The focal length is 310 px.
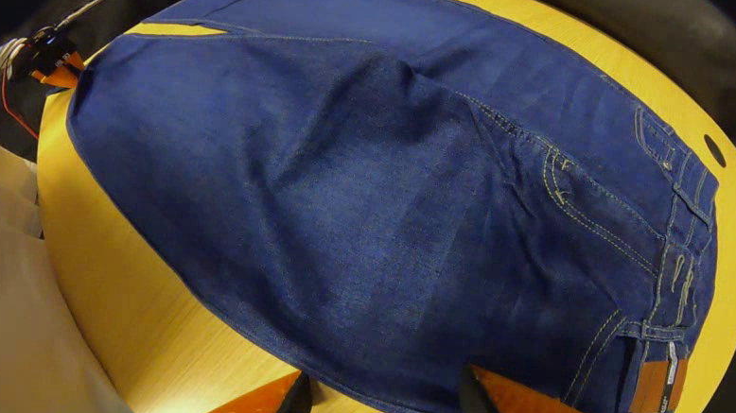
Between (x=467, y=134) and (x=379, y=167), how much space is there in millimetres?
64

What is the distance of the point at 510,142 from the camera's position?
0.18 metres

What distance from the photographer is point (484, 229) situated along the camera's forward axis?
164 mm

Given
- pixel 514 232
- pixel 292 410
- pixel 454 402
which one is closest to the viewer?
pixel 292 410

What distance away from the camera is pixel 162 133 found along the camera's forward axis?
19.8cm

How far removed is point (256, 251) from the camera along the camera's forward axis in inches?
6.42

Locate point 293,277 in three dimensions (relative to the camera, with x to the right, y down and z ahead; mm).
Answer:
(-41, 43, 157)

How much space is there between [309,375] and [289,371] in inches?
0.66

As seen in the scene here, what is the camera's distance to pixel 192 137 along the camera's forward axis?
19.4 cm

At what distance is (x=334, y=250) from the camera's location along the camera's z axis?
0.16 m

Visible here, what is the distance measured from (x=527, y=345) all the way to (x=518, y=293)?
35mm

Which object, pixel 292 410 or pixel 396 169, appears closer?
pixel 292 410

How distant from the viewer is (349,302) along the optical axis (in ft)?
0.49

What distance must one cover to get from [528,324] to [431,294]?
0.06m

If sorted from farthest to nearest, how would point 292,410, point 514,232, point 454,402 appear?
point 514,232
point 454,402
point 292,410

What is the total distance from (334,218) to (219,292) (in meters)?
0.08

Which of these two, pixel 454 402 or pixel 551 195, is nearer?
pixel 454 402

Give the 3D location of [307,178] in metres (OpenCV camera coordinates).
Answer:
(-0.035, -0.019, 0.176)

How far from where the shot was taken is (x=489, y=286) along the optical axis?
0.15 m

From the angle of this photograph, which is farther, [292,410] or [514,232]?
[514,232]

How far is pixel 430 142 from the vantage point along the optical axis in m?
0.18

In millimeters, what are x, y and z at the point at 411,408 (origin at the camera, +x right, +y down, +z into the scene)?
(23, 121, 126)

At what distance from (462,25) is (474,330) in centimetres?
29.1
